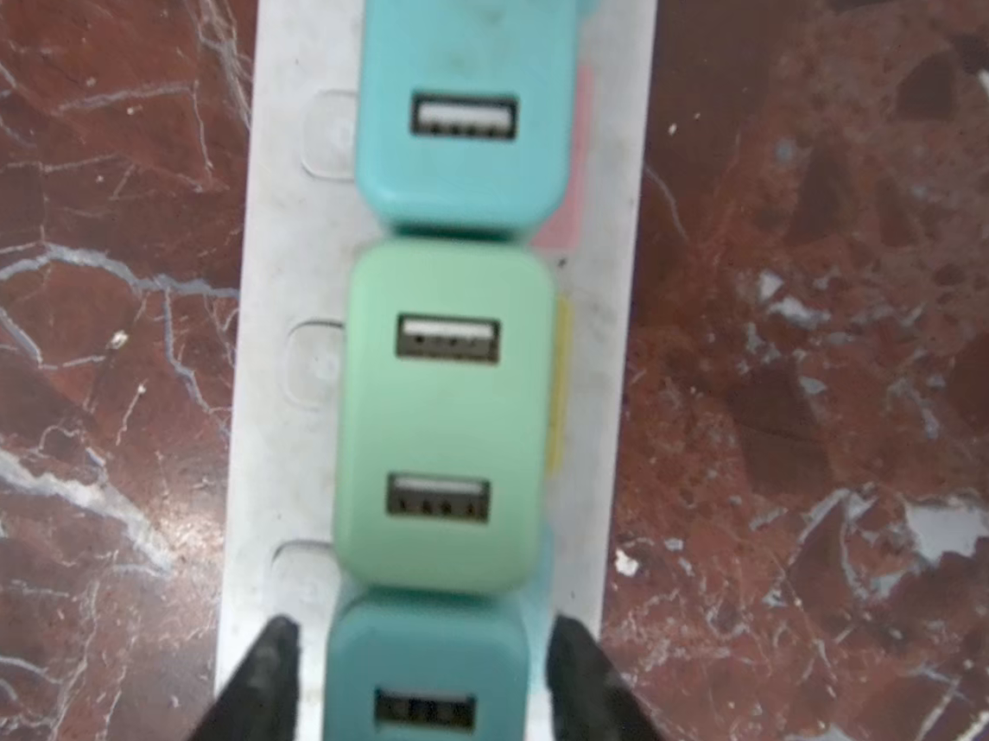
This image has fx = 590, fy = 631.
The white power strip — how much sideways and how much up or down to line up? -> 4.2 centimeters to the right and 3.3 centimeters up to line up with the white power strip.
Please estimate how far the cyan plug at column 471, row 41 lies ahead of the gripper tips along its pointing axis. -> 1.2 centimeters or so.
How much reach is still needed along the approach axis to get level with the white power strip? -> I'd say 3.9 centimeters.
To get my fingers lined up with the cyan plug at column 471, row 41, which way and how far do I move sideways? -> Best guess: 0.8 centimeters to the right.
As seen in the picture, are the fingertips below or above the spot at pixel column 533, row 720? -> In the picture, the fingertips are above the spot at pixel column 533, row 720.
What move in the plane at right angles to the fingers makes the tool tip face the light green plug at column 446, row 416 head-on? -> Go 0.5 centimeters to the right and 4.5 centimeters up.
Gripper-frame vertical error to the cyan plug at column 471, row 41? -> You need 8.3 centimeters up.
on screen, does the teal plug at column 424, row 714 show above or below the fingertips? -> In the photo, the teal plug at column 424, row 714 is below the fingertips.
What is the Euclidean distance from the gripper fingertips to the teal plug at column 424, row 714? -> It's 2.3 centimeters.
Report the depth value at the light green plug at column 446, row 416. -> Roughly 7.0 centimeters.
